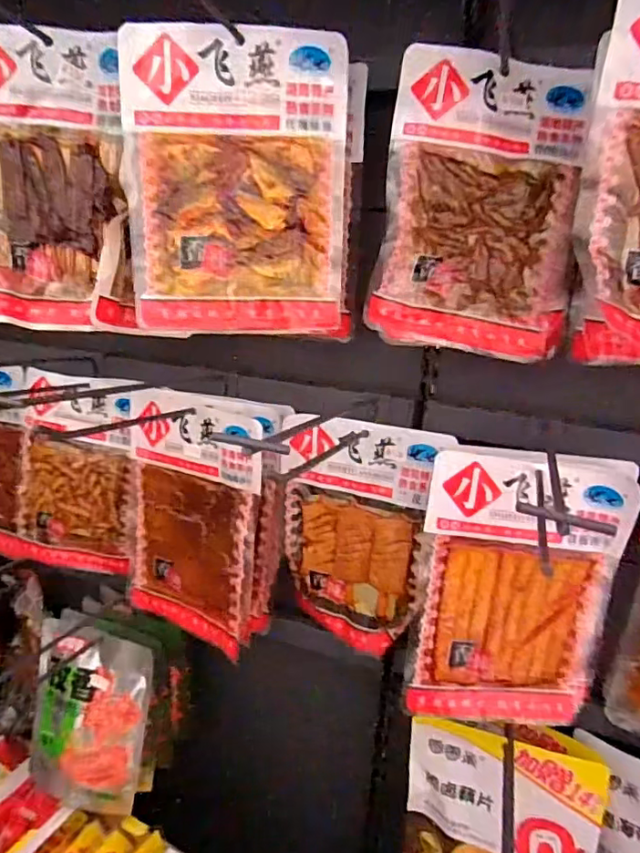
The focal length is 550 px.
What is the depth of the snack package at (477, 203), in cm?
42.2
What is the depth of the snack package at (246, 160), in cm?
43.6
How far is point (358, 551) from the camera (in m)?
0.53
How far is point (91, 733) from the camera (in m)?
0.61
